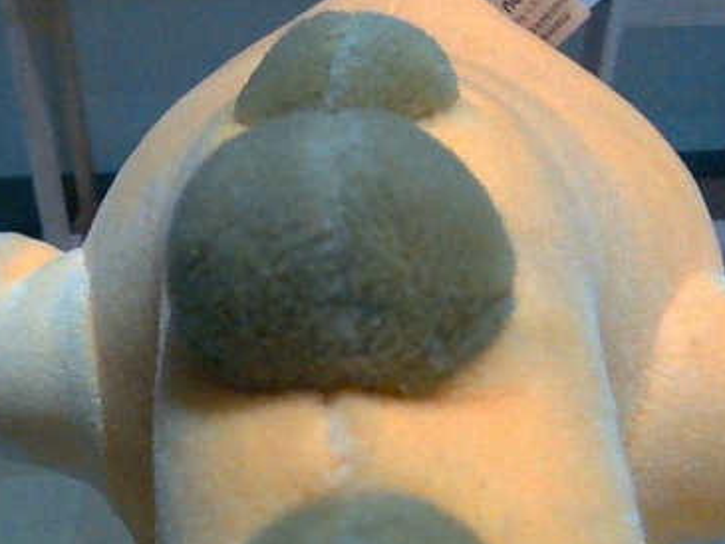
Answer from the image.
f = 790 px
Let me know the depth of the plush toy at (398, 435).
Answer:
It's 7.1 cm away.
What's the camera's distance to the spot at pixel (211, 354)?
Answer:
About 7.0 cm from the camera.
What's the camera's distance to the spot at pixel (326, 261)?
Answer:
6.5 cm or so.
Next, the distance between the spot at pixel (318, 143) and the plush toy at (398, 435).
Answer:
That's roughly 2.7 cm.
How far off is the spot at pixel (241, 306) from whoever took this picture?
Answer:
That's 6.7 cm.
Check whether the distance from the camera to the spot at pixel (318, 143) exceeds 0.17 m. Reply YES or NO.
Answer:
NO
